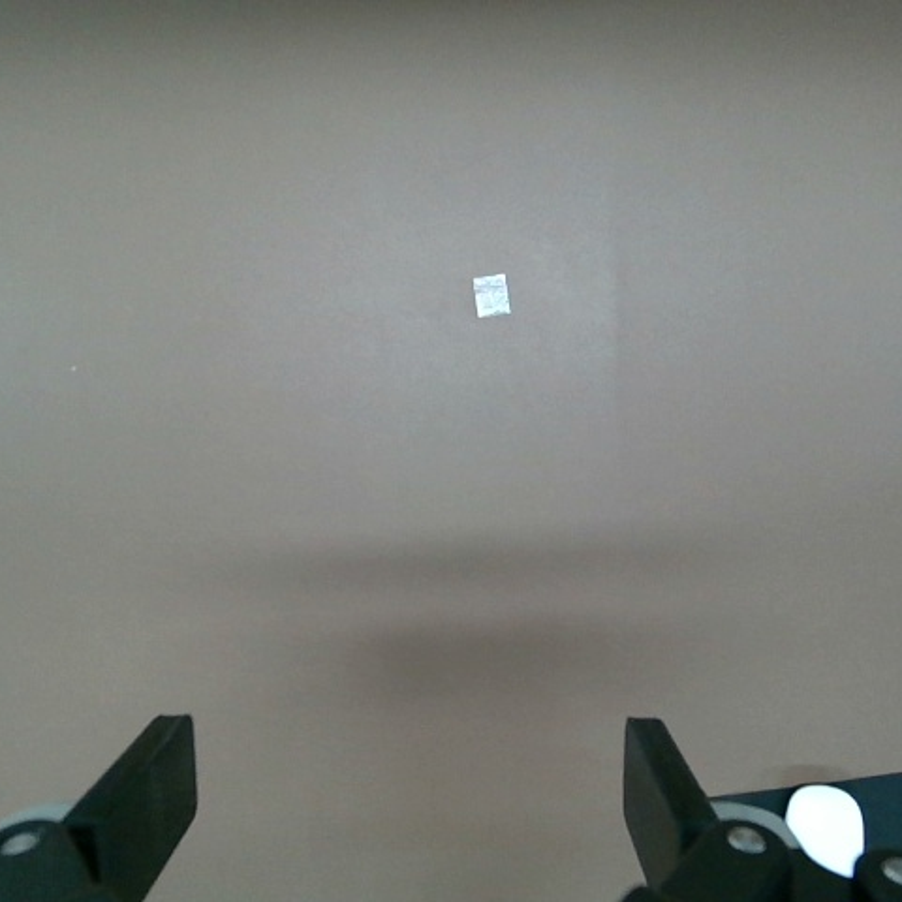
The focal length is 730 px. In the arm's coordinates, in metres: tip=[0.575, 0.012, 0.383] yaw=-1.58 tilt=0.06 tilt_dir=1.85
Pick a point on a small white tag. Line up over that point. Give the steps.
Small white tag: at (491, 290)
Spot straight below the gripper: (473, 486)
Offset right in the image ≈ 0.016 m
Offset up in the image ≈ 0.146 m
Image right, in the arm's axes = (cos(yaw), sin(yaw)) = (cos(-1.58), sin(-1.58)) = (-0.009, -1.000)
Image up, in the arm's axes = (-sin(yaw), cos(yaw)) = (1.000, -0.009)
Move = offset right × image right + offset up × image up = 0.016 × (-0.009, -1.000) + 0.146 × (1.000, -0.009) = (0.146, -0.017) m
Goal = tip + move = (0.575, 0.012) + (0.146, -0.017) = (0.721, -0.005) m
Length of the move = √(0.146² + (-0.017)²) = 0.147 m
Lined up already (within 0.02 m)? 0.147 ≥ 0.02, so no
